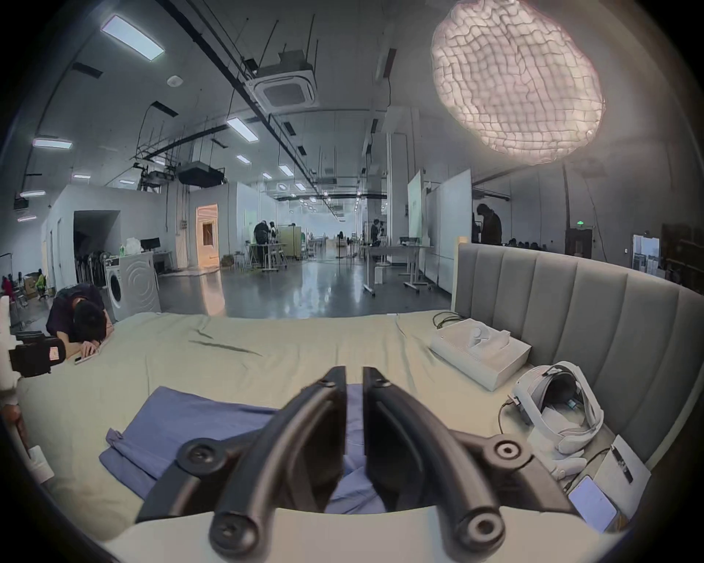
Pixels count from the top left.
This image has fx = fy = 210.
Weighing point (194, 264) against point (196, 158) for camera distance, the nearer is point (196, 158).
The distance from the camera to point (376, 156) is 20.9 feet.
Between point (178, 292) and point (224, 242), the object deeper in the scene is point (224, 242).
